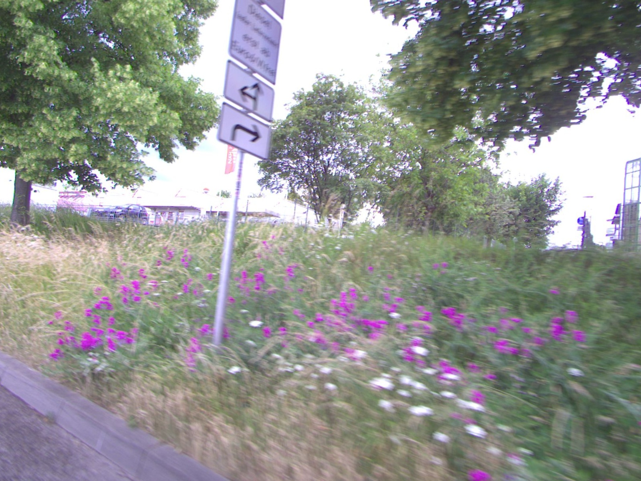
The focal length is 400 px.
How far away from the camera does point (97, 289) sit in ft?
13.3

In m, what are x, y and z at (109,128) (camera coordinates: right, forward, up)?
(-4.74, 9.00, 2.42)

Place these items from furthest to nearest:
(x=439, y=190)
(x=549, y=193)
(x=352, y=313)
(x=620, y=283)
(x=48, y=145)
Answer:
1. (x=549, y=193)
2. (x=439, y=190)
3. (x=48, y=145)
4. (x=620, y=283)
5. (x=352, y=313)

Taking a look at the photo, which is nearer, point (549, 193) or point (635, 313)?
point (635, 313)

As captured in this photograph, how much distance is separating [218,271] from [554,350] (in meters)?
4.81

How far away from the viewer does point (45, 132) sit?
8012 millimetres

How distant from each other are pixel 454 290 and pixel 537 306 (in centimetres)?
97

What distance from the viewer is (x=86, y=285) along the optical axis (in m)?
4.44

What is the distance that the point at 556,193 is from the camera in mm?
44815

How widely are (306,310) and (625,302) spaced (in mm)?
3723

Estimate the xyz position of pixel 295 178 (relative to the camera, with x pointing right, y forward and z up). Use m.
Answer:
(-0.93, 14.56, 2.18)

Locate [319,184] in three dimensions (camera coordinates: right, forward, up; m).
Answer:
(-0.06, 15.31, 2.06)

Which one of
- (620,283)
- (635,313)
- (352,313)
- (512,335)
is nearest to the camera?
(512,335)

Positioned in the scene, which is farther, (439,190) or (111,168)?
(439,190)

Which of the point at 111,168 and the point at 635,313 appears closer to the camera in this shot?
the point at 635,313

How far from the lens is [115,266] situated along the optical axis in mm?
5050

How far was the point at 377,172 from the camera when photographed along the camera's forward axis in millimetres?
15569

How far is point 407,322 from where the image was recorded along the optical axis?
4043mm

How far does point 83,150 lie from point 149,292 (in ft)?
17.2

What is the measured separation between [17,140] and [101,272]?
5.51m

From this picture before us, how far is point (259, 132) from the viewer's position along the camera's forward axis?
3.56 m

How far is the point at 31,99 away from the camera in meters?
9.47

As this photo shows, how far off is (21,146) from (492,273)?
364 inches
